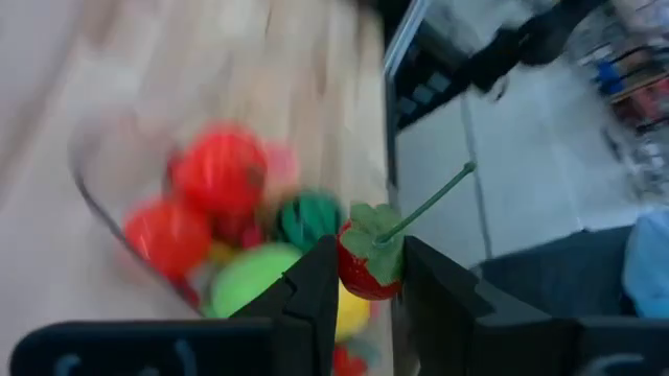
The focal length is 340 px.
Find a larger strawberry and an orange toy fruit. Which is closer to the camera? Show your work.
Larger strawberry: at (370, 239), depth ~ 10.1 cm
Orange toy fruit: at (168, 233), depth ~ 20.3 cm
Comparison: 10.1 < 20.3
Answer: larger strawberry
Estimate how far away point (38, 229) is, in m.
0.20
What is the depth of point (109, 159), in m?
0.24
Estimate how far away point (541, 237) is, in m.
2.53
